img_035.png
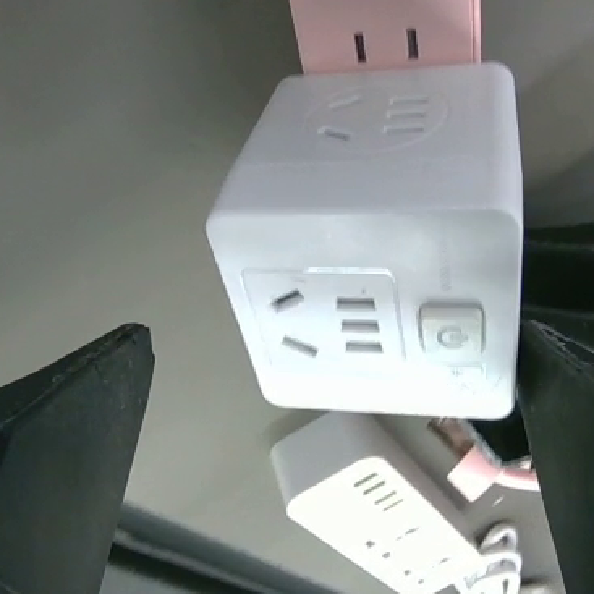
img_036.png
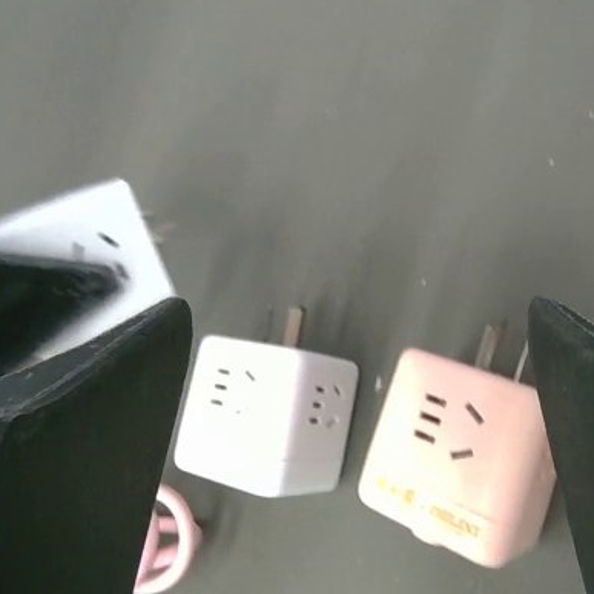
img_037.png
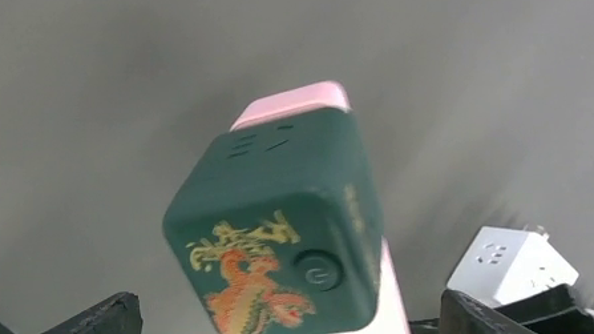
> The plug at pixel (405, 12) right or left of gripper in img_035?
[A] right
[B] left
[A] right
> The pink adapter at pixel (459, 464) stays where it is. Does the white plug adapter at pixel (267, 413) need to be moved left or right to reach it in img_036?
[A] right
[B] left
[A] right
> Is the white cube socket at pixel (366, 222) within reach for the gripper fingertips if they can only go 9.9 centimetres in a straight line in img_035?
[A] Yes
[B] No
[A] Yes
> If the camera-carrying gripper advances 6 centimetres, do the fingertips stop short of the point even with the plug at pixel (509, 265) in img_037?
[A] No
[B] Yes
[B] Yes
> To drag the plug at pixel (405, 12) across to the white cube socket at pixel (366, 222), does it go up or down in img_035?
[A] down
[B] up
[A] down
